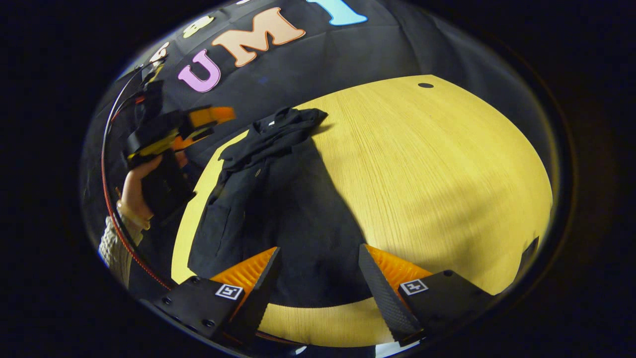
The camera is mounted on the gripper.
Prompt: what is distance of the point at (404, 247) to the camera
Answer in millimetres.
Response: 163

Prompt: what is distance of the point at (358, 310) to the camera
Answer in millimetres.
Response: 139

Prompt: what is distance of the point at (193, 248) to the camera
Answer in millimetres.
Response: 310

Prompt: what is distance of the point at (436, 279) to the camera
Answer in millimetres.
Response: 64

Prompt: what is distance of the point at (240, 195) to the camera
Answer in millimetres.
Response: 339

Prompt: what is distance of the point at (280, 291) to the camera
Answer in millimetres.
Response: 185

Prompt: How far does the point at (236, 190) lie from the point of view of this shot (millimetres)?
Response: 360

